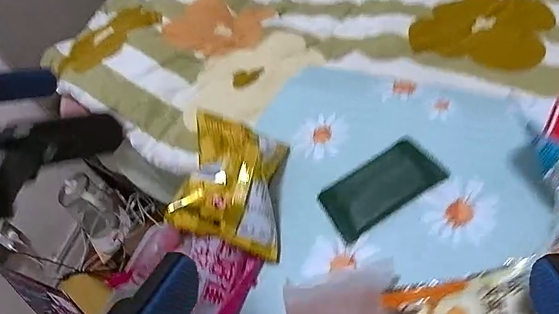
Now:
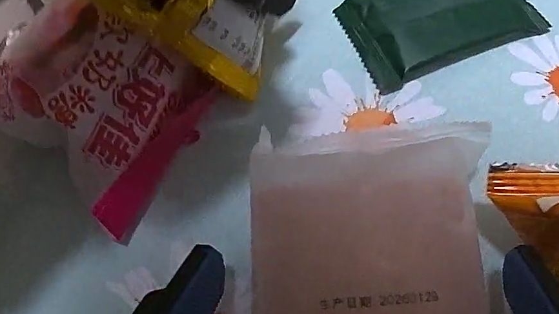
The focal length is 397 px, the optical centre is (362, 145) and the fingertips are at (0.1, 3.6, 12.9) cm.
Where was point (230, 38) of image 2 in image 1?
[257, 232]
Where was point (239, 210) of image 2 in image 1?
out of view
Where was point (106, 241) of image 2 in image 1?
out of view
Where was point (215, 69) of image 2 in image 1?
[255, 249]
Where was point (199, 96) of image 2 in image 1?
[252, 263]
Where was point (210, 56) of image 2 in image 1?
[250, 243]
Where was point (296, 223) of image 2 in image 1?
out of view
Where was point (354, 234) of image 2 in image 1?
out of view
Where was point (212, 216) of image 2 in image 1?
out of view
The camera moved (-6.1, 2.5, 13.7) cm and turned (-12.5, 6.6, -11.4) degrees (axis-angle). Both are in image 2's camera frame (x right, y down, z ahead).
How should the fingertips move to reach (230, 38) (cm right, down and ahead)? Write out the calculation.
Same point in image 1: (257, 232)
Lens distortion: too large to triangulate
Depth by eye: about 13.8 cm
Right of the camera: about -4.9 cm
Down from the camera: about -4.0 cm
From the fingertips = (right, down, depth) - fingertips = (-4.9, -4.0, 13.8) - (0.1, 3.6, 12.9) = (-5.0, -7.6, 0.9) cm
Is that point where the fingertips would close? no
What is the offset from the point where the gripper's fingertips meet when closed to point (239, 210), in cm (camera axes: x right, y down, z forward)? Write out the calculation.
Same point in image 1: out of view, so can't triangulate
Depth by eye: about 13.6 cm
Right of the camera: about -4.4 cm
Down from the camera: about 2.3 cm
From the fingertips = (right, down, depth) - fingertips = (-4.4, 2.3, 13.6) - (0.1, 3.6, 12.9) = (-4.5, -1.3, 0.7) cm
Is that point where the fingertips would close? maybe
